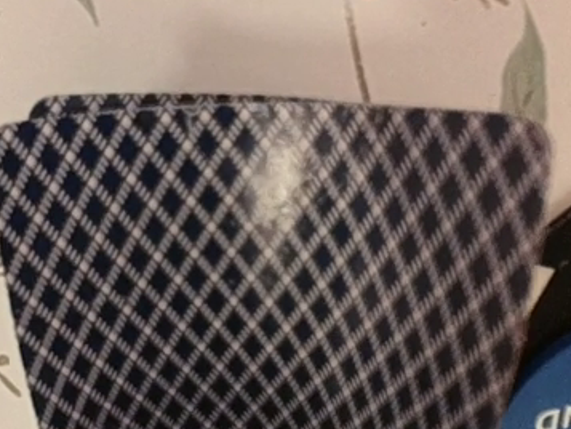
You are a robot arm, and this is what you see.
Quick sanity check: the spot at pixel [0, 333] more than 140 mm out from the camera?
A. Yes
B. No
B
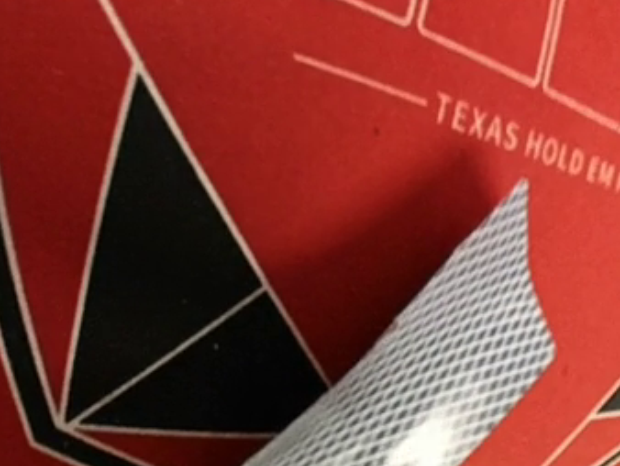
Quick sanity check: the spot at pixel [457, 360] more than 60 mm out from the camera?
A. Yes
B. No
A
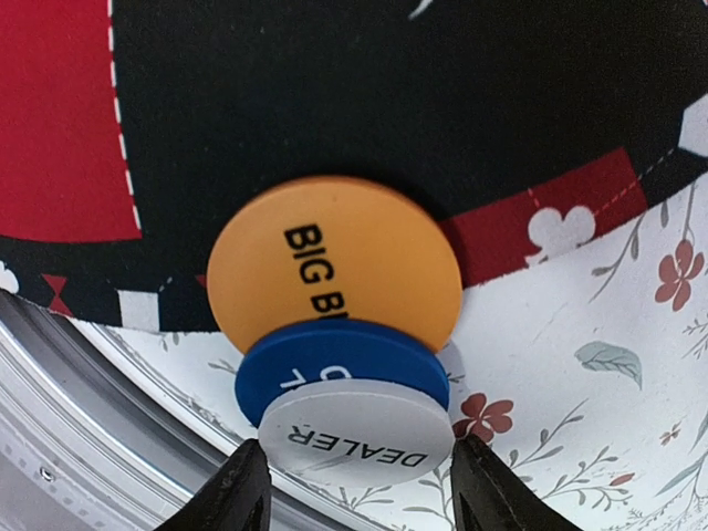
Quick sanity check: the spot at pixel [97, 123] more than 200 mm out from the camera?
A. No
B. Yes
A
